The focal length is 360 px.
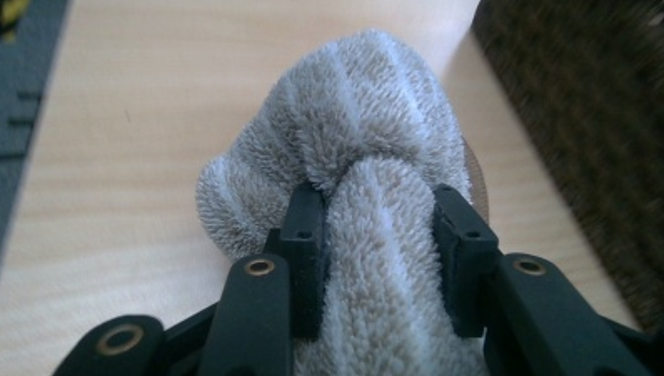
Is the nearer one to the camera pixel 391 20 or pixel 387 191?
pixel 387 191

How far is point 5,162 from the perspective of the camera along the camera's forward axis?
2.525ft

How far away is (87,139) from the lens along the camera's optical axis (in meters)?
0.161

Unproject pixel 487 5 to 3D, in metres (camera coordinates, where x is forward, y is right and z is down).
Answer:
(0.222, 0.097, -0.113)

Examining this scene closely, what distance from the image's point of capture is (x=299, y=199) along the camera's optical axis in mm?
94

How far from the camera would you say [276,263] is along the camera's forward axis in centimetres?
7.3

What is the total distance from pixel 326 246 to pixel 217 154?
99mm

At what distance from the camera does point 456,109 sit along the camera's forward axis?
0.669 feet

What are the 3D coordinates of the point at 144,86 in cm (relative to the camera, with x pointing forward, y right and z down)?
(18.0, -9.4, -5.1)

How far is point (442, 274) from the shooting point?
0.274 ft

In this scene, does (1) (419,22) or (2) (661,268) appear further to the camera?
(1) (419,22)

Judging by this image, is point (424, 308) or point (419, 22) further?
point (419, 22)

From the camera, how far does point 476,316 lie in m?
0.079

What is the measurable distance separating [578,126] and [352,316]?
0.157 m

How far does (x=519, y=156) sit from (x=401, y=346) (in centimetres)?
15.7

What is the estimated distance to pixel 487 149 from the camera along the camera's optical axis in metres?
0.193

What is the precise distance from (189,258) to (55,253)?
4.9 cm

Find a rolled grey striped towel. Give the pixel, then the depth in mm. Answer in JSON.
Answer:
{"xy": [356, 131], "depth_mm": 94}
